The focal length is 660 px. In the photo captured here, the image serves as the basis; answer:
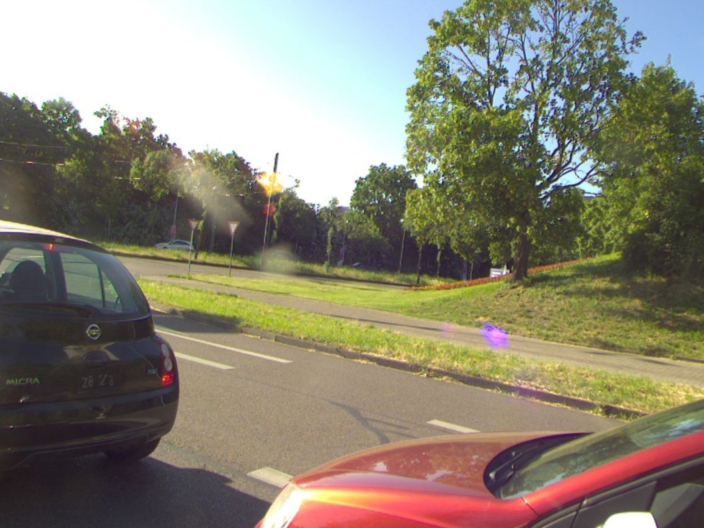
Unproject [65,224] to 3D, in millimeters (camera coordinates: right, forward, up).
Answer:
(-30076, 69198, 3968)

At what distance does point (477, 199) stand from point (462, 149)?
1.55m

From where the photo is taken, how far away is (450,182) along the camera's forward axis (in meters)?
21.3

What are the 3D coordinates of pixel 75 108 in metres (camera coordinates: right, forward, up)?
(-31.99, 76.41, 17.28)

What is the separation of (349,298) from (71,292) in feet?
84.2

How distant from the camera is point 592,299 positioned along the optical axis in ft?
67.7

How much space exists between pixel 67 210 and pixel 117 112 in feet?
43.0

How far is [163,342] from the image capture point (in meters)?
4.50

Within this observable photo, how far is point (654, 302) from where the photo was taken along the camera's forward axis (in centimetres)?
1947

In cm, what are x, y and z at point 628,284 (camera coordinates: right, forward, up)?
(894, 2120, -62)

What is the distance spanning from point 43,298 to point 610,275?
70.1ft

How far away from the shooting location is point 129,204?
75583 mm

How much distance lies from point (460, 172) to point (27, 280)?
17218 mm

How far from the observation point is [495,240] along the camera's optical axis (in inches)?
1638

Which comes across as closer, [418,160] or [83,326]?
[83,326]

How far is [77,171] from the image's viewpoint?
76401 mm

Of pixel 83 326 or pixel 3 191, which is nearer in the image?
pixel 83 326

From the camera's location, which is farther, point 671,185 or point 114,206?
point 114,206

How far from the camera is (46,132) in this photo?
66.2 metres

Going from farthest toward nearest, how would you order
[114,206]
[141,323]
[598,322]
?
[114,206] → [598,322] → [141,323]

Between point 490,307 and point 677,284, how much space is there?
228 inches

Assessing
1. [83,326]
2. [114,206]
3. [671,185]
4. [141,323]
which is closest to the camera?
[83,326]

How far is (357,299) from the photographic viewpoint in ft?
96.2
